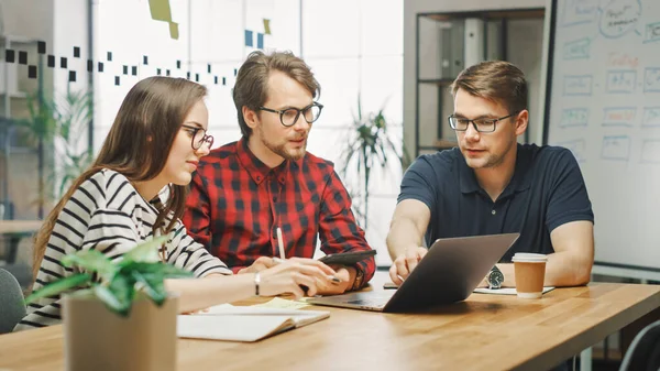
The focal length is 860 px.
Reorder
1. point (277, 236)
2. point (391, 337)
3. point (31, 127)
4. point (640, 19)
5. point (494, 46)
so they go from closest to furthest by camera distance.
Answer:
point (391, 337)
point (277, 236)
point (31, 127)
point (640, 19)
point (494, 46)

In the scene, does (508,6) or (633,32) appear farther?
(508,6)

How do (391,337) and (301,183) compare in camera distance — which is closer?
(391,337)

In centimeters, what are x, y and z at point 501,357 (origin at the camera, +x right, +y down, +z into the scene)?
(26, 26, 132)

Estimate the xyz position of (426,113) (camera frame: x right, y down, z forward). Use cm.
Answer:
(61, -45, 542)

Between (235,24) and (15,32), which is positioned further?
(235,24)

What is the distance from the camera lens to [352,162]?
18.2 feet

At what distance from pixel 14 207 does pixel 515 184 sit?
162 cm

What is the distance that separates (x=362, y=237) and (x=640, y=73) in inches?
70.4

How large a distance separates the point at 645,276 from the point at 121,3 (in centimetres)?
239

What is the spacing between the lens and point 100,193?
1723mm

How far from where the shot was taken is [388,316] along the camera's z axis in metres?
1.72

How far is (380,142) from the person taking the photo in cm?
518

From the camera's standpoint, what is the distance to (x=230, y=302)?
1781 mm

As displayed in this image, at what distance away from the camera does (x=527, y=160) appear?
8.35ft

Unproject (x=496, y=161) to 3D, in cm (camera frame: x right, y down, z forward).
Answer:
(48, -7, 246)

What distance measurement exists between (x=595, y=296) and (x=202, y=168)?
3.69 ft

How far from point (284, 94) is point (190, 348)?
1252 mm

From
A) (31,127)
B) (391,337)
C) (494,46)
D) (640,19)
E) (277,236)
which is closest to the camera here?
(391,337)

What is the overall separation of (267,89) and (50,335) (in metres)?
1.21

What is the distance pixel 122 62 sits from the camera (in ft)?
10.5

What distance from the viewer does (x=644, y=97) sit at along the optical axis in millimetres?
3693

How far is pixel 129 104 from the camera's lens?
6.19 ft
